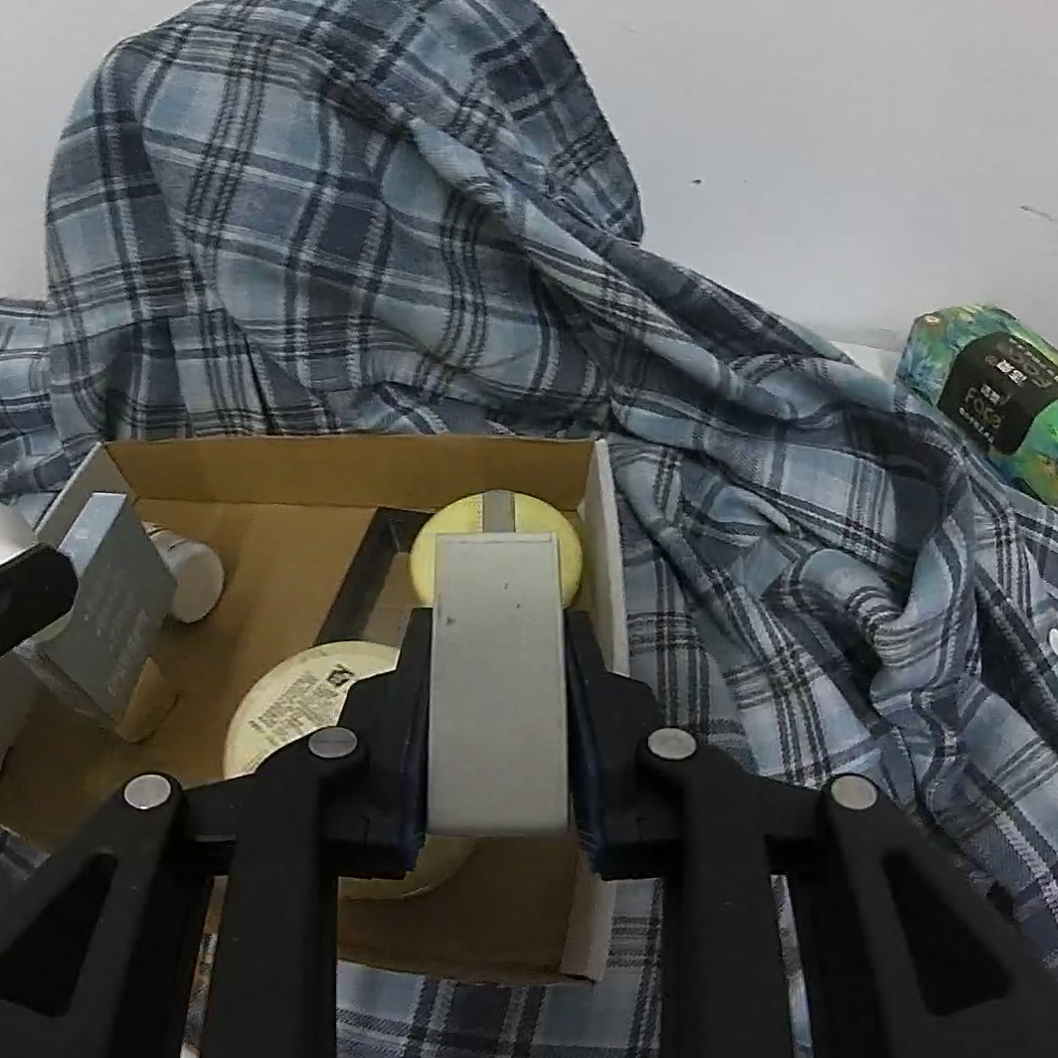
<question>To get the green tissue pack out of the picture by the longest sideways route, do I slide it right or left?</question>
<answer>left</answer>
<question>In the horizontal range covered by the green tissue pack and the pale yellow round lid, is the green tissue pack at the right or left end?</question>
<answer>right</answer>
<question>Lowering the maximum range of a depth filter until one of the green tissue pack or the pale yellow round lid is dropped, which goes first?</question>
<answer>the green tissue pack</answer>
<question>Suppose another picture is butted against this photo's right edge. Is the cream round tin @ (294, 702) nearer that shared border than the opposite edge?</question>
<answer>no</answer>
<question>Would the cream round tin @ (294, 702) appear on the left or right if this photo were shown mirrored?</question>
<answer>right</answer>
